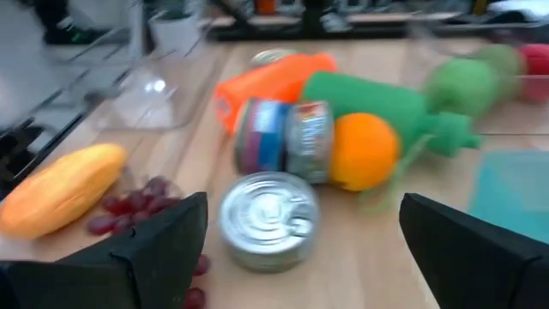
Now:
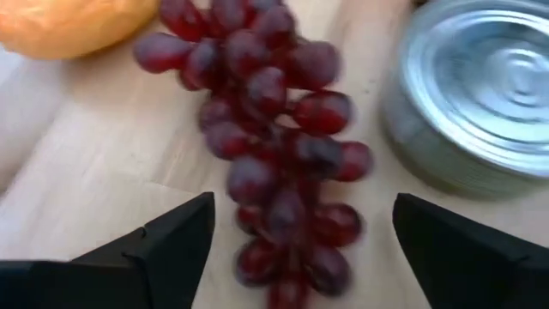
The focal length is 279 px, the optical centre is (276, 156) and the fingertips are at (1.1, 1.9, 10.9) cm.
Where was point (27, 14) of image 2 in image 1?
[23, 218]
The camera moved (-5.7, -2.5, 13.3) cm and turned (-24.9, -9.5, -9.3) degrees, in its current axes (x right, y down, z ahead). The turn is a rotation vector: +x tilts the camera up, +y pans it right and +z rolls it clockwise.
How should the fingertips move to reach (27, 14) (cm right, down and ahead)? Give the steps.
In image 1: (23, 218)
Lens distortion: small
With the camera's turn undone = (23, 218) rotated by (24.9, 9.5, 9.3) degrees = (95, 60)
Parallax in x = 95 − 27 = 68 px
Pixels from centre = 95 − 276 = -181 px
Depth = (focal length × move right − pixels from centre × move ahead) ÷ parallax = (279 × (-5.7) − (-181) × 13.3) ÷ 68 = (-1590.3 − (-2407.3)) ÷ 68 = 817 ÷ 68 = 12.0 cm
Right of the camera = (x − centre x) × depth ÷ focal length = (27 − 276) × 12.0 ÷ 279 = -10.7 cm
Down from the camera = (y − centre y) × depth ÷ focal length = (14 − 156) × 12.0 ÷ 279 = -6.1 cm
From the fingertips = (right, down, depth) − fingertips = (-10.7, -6.1, 12.0) − (1.1, 1.9, 10.9) = (-11.8, -8.0, 1.1) cm
Between the fingers? no
